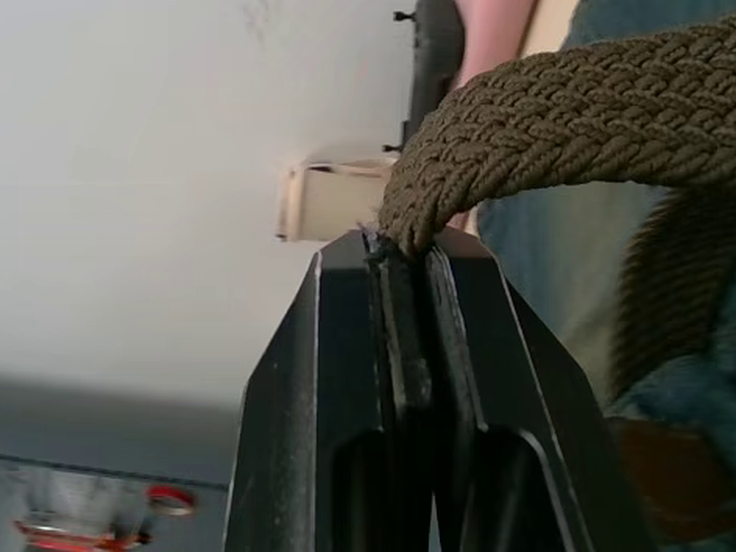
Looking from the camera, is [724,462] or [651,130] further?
[724,462]

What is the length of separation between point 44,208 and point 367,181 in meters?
0.452

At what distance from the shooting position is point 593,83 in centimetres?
7.4

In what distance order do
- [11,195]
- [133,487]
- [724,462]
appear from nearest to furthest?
1. [724,462]
2. [11,195]
3. [133,487]

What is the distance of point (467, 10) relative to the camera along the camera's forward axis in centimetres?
48.0

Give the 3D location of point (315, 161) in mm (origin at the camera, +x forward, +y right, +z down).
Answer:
(740, -64, -143)

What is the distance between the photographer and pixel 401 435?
0.204ft

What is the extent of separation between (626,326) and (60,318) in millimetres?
953

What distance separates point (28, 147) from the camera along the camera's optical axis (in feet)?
2.512

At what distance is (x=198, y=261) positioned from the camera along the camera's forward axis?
2.823 feet

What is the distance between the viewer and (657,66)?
0.241ft

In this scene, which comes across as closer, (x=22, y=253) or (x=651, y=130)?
(x=651, y=130)

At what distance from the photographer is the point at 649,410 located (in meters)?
0.171

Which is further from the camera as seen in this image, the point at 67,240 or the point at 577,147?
the point at 67,240

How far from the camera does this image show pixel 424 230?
0.253 ft

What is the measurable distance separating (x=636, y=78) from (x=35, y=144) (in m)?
0.842

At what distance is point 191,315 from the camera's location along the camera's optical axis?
3.055 feet

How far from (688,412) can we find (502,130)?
12.4 centimetres

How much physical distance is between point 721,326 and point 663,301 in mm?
16

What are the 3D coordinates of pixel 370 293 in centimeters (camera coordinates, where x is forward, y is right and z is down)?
(6.9, 0.0, 0.2)

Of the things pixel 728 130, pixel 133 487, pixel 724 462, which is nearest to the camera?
pixel 728 130

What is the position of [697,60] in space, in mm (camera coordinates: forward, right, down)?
(73, 41, -27)

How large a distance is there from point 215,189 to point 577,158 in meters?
0.754
